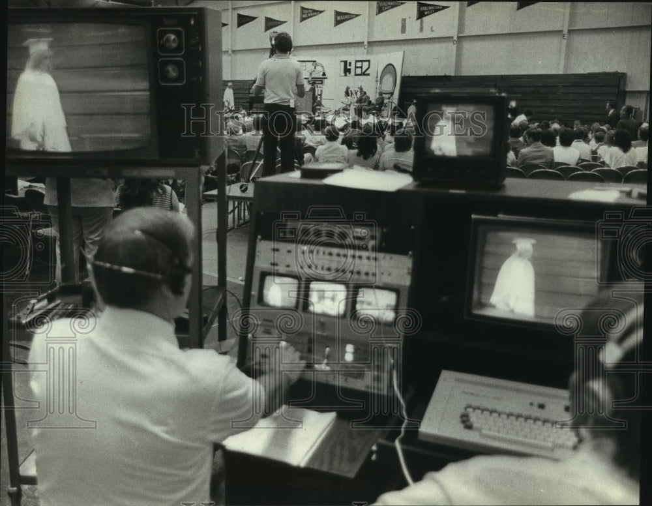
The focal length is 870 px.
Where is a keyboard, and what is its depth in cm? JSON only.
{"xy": [498, 417], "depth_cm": 213.7}
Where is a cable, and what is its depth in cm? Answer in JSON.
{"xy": [402, 429], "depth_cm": 225.2}
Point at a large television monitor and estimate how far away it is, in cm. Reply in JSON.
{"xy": [113, 85], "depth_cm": 216.6}
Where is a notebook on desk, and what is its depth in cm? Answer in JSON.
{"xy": [285, 435], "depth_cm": 227.6}
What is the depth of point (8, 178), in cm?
224.6
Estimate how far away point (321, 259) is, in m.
2.237
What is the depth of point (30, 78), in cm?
219.7
